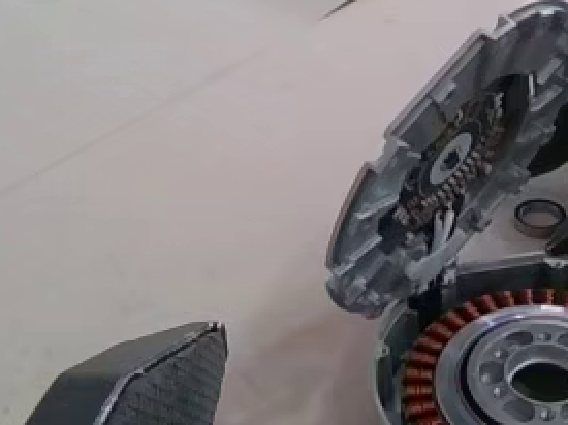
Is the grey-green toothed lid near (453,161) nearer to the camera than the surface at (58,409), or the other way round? The surface at (58,409)
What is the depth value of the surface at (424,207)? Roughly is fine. About 21 centimeters
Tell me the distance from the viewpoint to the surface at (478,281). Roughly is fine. About 24 centimeters
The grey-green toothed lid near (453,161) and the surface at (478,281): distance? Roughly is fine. About 5 centimeters
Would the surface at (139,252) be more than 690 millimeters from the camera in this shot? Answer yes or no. No
